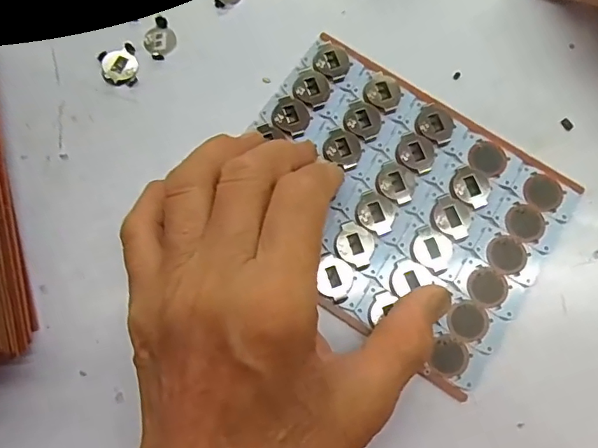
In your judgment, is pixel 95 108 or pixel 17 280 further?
pixel 95 108

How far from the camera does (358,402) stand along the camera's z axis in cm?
17.7

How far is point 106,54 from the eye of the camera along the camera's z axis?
0.815 feet

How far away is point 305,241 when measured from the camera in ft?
0.571

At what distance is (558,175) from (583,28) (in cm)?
8.7

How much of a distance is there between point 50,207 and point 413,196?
0.556 ft

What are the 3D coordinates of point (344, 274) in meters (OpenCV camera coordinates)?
(0.020, 0.023, 0.222)

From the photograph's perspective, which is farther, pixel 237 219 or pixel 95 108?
pixel 95 108

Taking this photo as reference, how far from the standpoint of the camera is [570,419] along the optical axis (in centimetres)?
21.4

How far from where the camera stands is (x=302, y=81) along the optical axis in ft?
0.804

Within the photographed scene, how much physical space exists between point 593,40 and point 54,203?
11.17 inches

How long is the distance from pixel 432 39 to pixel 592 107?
8.7cm

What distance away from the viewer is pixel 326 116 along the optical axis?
0.244m

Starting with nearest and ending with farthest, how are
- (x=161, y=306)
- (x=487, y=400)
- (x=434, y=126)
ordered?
(x=161, y=306) → (x=487, y=400) → (x=434, y=126)

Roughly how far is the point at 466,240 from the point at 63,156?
19.5 centimetres

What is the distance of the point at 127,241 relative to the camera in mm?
201

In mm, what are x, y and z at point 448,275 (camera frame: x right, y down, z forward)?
(68, 23, 225)

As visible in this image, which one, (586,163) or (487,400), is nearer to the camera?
(487,400)

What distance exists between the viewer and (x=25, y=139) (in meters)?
0.238

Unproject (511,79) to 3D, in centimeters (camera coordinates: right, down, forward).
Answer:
(10.9, -7.4, 25.4)

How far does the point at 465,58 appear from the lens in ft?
0.836

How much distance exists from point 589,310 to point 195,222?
0.594 ft

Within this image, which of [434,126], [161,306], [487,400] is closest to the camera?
[161,306]
